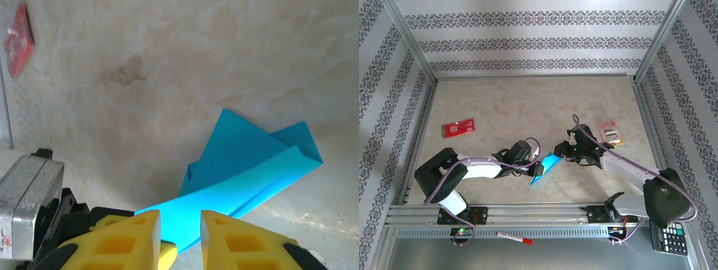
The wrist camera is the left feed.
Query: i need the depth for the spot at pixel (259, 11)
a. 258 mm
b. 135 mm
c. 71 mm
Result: b
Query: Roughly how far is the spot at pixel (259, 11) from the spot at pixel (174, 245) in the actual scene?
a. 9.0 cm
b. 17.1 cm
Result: b
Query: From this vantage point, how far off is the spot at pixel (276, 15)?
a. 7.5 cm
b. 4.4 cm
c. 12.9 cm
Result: c
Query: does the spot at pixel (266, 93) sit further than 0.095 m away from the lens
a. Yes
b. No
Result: a
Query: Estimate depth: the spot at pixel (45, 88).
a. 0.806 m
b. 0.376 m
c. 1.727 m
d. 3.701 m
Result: b
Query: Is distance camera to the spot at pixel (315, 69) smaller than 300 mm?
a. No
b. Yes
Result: b
